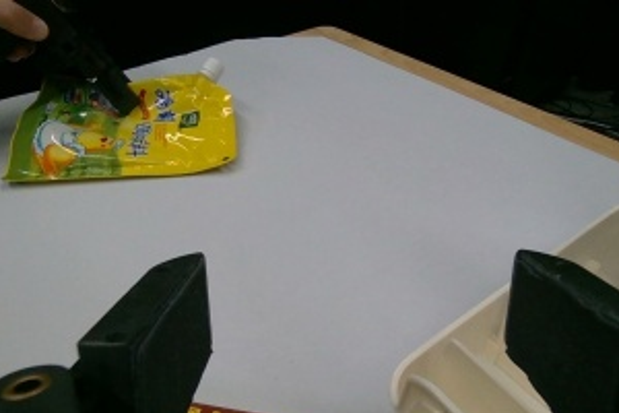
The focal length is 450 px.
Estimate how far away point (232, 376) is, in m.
0.253
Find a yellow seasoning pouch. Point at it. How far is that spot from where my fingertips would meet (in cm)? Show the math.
Where the fingertips would meet: at (356, 274), depth ~ 11.2 cm
Yellow seasoning pouch: at (172, 139), depth ~ 42.6 cm
Ahead = object depth - fingertip depth = 42.6 - 11.2 = 31.4 cm
Right of the fingertips ~ -15.0 cm
Down from the fingertips ~ -11.0 cm
Total distance = sqrt(ahead**2 + right**2 + down**2) = sqrt(31.4**2 + (-15.0)**2 + (-11.0)**2) = 36.5 cm
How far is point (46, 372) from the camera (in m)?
0.064
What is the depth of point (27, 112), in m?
0.431
